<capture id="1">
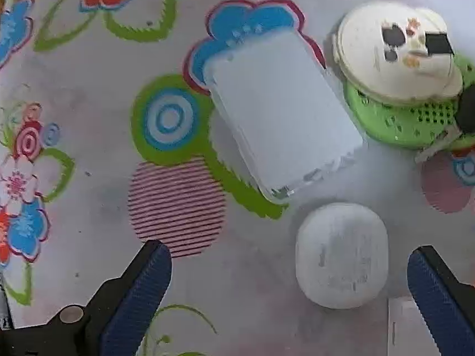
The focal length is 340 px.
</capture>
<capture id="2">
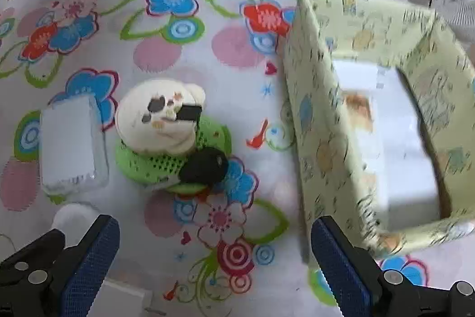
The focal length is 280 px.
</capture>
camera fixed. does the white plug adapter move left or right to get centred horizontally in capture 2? right
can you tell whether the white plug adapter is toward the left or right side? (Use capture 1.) right
